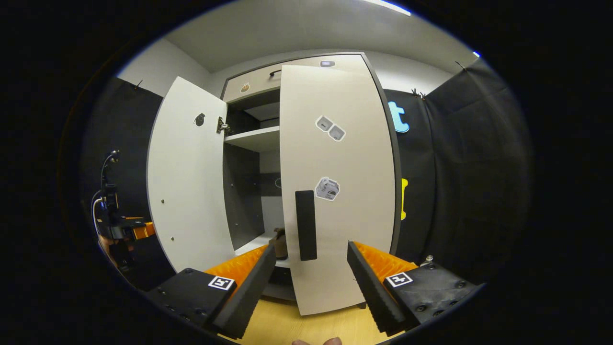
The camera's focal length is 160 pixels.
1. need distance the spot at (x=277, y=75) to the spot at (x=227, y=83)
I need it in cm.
21.3 centimeters or so.
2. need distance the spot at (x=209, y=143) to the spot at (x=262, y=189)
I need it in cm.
39.3 centimeters or so.
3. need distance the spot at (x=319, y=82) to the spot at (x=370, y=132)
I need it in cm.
19.6 centimeters or so.
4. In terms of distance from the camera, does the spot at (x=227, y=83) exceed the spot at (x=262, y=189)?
no
